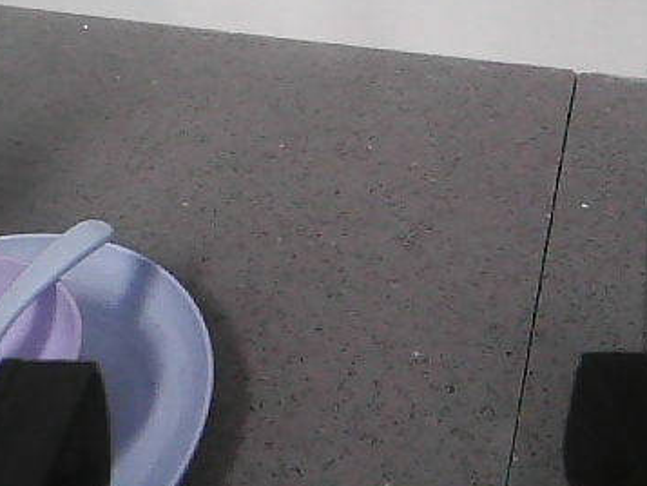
**The surface at <289, 278> or the surface at <486, 126>: which one is farther away from the camera?**
The surface at <486, 126>.

**Find the distance between the surface at <325, 223> and the camera. I need it in mm.**
538 millimeters.

**What distance is the surface at <617, 314> from the camera at in mm?**
473 millimeters.

**Give me the range from the camera to the surface at <448, 349>. I need it in mm.**
461 millimeters.

**Give the depth of the surface at <91, 240> relative to the camera. I need it in mm.**
421 millimeters.

**Is the surface at <205, 374> at less than 300 millimeters from the camera? (yes/no)**
No.

**how far between the surface at <486, 126> and the surface at <325, 223>
I need it in mm.**
147 millimeters.

